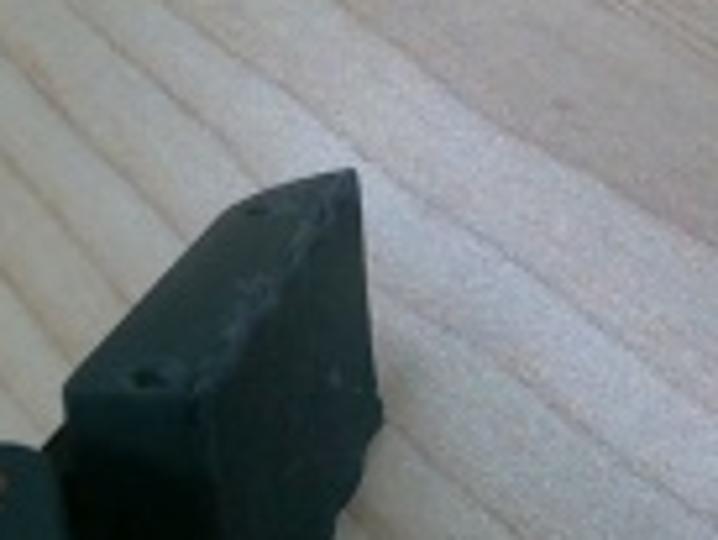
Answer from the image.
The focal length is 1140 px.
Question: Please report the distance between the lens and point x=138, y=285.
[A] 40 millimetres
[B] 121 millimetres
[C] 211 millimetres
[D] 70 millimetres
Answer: [B]

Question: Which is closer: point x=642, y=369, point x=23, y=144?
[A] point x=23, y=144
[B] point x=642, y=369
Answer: [B]

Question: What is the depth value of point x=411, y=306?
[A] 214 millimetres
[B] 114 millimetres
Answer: [B]

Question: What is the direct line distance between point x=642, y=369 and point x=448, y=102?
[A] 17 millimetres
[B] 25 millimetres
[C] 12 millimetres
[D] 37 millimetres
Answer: [D]

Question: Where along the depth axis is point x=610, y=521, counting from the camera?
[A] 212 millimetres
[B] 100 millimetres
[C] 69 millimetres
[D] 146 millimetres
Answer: [B]

